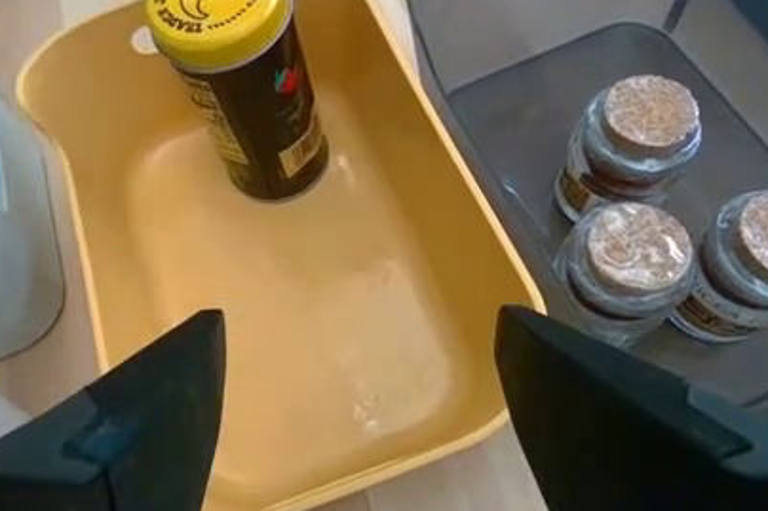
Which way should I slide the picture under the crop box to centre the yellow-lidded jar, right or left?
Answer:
right
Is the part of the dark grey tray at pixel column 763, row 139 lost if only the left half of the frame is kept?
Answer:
yes
